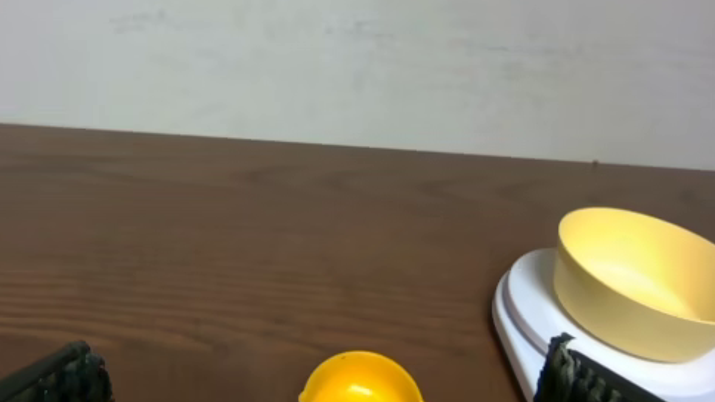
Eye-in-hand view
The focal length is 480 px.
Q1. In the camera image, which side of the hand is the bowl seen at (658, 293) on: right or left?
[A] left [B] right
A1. [B]

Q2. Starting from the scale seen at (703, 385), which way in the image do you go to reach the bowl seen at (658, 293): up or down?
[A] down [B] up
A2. [B]

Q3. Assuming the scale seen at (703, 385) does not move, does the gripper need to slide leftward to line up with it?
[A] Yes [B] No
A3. [B]

